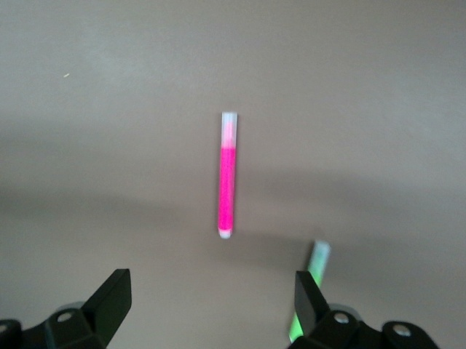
distance, fingertips to the magenta pen at (228, 118) ... 17.1 centimetres
